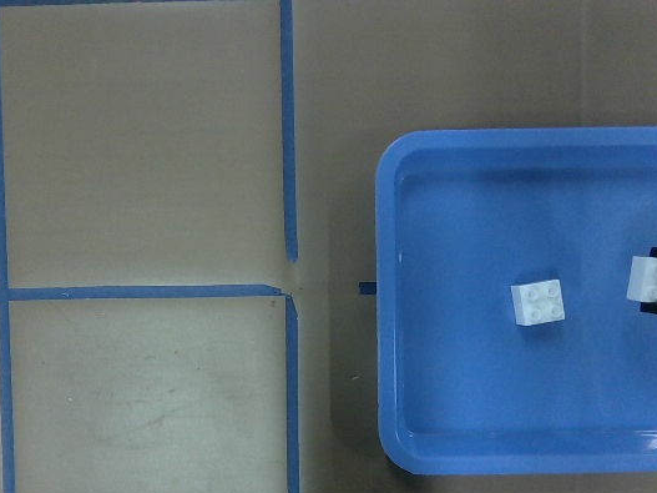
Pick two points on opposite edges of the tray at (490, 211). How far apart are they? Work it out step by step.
True span ≈ 26.3 cm
Edges: (529, 130), (529, 472)
Span in pixels = 472 − 130 = 342 px
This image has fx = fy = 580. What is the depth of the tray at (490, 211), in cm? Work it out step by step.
Depth = focal length × true span / span in pixels = 580 × 26.3 / 342 = 44.6 cm
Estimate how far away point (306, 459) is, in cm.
48.6
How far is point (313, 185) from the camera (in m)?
0.476
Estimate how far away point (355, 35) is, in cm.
47.0
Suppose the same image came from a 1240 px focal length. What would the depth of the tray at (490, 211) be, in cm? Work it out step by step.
Depth = focal length × true span / span in pixels = 1240 × 26.3 / 342 = 95.4 cm
